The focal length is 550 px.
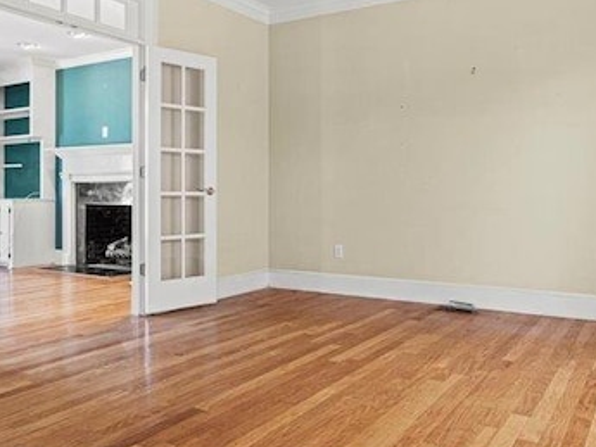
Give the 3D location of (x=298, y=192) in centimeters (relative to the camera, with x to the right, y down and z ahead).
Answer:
(2, -32, 539)

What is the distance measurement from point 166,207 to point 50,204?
13.0 ft

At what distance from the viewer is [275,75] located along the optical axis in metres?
5.49

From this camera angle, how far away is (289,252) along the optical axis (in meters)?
5.47

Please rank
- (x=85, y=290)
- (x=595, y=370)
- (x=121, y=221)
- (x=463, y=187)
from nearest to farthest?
(x=595, y=370) < (x=463, y=187) < (x=85, y=290) < (x=121, y=221)

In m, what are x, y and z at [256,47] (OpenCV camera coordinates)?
(-0.39, -1.75, 5.39)

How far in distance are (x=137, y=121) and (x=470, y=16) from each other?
2812 millimetres

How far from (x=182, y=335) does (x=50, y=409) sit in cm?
125

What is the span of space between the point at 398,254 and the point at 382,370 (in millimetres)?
1960

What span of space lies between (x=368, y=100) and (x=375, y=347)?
2.43 meters

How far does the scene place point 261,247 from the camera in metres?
5.54

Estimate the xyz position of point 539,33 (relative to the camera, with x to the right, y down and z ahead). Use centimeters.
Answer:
(188, -147, 401)

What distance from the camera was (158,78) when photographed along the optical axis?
4312 mm

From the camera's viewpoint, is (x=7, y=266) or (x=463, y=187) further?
(x=7, y=266)

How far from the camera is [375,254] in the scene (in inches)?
194

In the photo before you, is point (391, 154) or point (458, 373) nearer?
point (458, 373)

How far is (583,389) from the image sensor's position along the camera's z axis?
103 inches

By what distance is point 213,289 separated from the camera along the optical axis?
4.78m

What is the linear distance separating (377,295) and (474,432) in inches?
109

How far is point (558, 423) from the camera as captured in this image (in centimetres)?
224

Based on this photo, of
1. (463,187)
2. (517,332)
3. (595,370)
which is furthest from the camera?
(463,187)

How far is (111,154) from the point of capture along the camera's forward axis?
7.08 meters

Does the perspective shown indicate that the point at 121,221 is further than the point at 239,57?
Yes
